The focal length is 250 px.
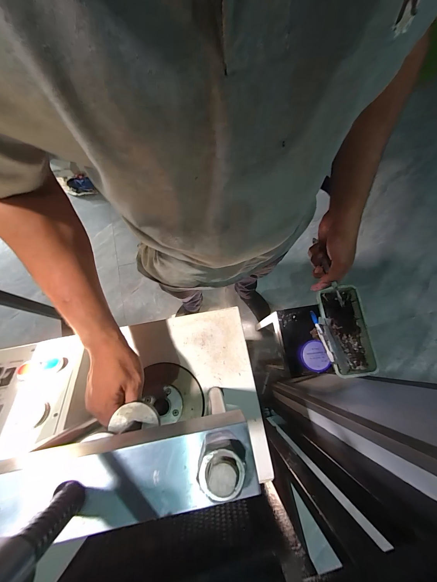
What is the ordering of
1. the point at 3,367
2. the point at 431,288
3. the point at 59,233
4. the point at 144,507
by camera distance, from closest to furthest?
the point at 144,507, the point at 59,233, the point at 3,367, the point at 431,288

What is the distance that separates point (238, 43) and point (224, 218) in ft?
0.454

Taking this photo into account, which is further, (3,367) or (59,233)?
(3,367)

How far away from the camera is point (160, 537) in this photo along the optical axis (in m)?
0.372

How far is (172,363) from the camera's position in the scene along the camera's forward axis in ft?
1.421

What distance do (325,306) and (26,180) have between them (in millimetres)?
820

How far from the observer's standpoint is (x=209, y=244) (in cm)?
30.4

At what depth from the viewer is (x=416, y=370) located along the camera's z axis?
1.207 metres

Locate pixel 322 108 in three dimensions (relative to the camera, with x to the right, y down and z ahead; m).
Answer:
(0.072, -0.127, 0.173)

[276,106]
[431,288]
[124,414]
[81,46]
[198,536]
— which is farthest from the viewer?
[431,288]

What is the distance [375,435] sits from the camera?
16.50 inches

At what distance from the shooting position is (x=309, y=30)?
13.3cm

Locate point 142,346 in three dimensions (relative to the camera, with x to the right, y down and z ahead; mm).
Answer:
(-133, 97, 434)

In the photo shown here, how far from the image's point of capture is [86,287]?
0.322m

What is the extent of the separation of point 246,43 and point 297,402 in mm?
843

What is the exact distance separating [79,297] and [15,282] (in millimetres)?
1282

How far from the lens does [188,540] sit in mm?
364

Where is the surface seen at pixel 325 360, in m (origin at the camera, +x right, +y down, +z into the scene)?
(0.323, 0.212, 0.756)

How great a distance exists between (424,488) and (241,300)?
3.317 feet

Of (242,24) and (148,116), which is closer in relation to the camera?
(242,24)

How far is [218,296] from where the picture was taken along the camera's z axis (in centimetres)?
133.5

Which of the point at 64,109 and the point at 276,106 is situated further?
the point at 276,106

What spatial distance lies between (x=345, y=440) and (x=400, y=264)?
1.308 metres
